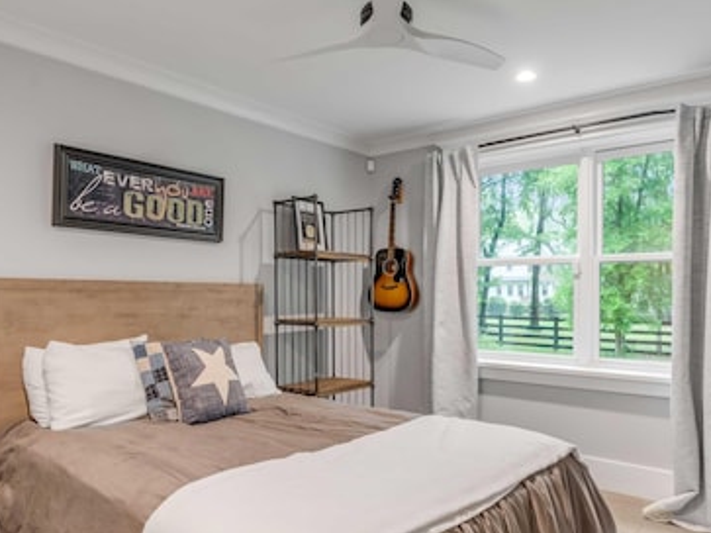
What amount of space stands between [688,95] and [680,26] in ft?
2.28

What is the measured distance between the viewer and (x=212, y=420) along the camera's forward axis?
2.53m

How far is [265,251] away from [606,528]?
2554 millimetres

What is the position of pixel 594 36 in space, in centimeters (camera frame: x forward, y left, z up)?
(274, -113, 108)

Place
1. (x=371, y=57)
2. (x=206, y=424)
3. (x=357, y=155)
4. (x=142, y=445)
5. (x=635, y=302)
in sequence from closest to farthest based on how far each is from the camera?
(x=142, y=445) < (x=206, y=424) < (x=371, y=57) < (x=635, y=302) < (x=357, y=155)

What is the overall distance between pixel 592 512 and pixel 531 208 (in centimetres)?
236

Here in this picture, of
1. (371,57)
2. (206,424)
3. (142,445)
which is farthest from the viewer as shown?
(371,57)

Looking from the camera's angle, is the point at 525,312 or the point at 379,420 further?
the point at 525,312

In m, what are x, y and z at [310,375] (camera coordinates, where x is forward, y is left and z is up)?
(4.10, 0.34, -0.81)

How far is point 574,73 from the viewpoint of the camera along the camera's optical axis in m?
3.17

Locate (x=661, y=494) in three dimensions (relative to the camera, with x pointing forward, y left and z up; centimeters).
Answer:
(322, -179, -134)

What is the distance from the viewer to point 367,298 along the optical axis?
14.9 feet

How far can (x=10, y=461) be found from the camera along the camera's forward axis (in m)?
2.19

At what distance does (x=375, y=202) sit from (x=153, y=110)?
6.43 ft

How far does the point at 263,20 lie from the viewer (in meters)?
2.57

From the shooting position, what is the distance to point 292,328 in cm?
398

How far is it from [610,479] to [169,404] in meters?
2.68

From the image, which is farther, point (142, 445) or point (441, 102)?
point (441, 102)

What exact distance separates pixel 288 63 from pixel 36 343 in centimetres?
189

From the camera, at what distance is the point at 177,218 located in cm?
323

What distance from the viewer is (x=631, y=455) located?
3353 millimetres

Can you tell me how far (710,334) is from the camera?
2.94 metres
